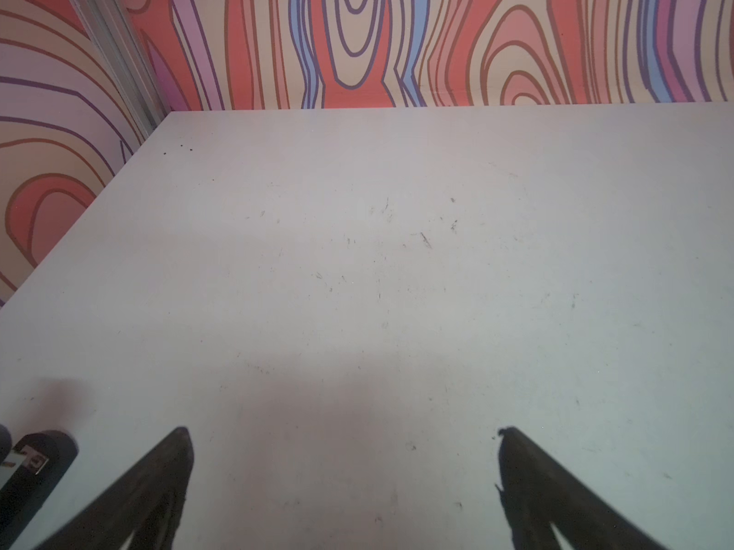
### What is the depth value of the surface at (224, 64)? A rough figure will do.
~36 centimetres

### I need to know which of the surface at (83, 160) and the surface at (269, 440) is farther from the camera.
the surface at (83, 160)

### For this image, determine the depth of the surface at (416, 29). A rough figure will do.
~35 centimetres

